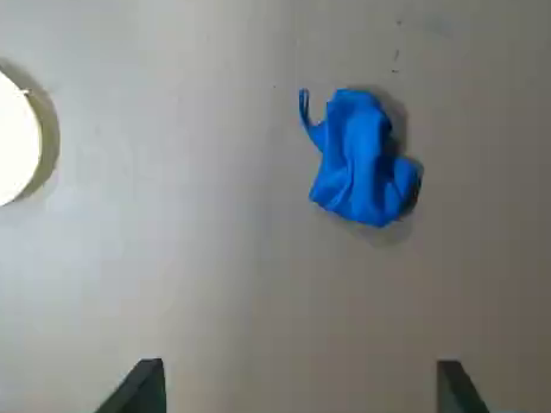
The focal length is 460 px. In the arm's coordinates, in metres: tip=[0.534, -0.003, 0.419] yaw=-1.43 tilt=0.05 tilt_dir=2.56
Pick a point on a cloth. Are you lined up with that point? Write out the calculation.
Cloth: at (358, 160)
Going straight down, the gripper lands at: (334, 198)
Error right in the image ≈ 0.027 m
Error up in the image ≈ 0.045 m
Image right, in the arm's axes = (cos(yaw), sin(yaw)) = (cos(-1.43), sin(-1.43)) = (0.140, -0.990)
Image up, in the arm's axes = (-sin(yaw), cos(yaw)) = (0.990, 0.140)
Move = error right · image right + error up · image up = 0.027 · (0.140, -0.990) + 0.045 · (0.990, 0.140) = (0.048, -0.020) m
Target = tip + move = (0.534, -0.003) + (0.048, -0.020) = (0.582, -0.023) m
Distance to move = √(0.048² + (-0.020)²) = 0.052 m
Lined up (within 0.02 m)? 0.052 ≥ 0.02, so no
